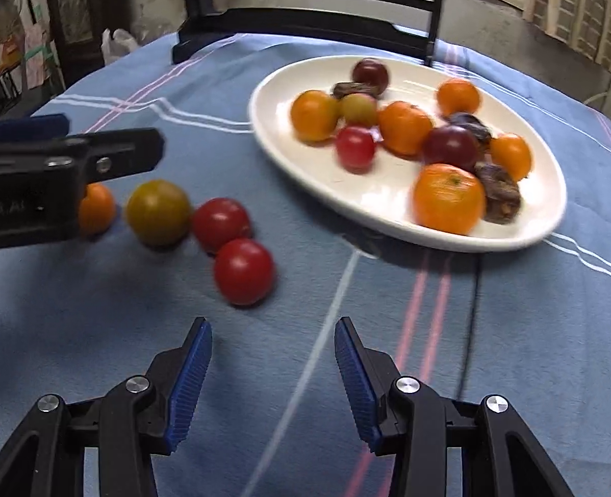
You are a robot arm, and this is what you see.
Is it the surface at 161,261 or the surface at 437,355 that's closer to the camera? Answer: surface at 437,355
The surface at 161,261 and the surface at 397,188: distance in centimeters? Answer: 15.3
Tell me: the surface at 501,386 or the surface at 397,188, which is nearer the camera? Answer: surface at 501,386
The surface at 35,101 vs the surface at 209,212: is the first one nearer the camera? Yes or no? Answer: No
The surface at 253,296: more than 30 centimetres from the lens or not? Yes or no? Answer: No
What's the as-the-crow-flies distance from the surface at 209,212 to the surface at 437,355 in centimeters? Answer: 13.6
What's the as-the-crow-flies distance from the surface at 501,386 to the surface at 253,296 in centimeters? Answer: 13.4
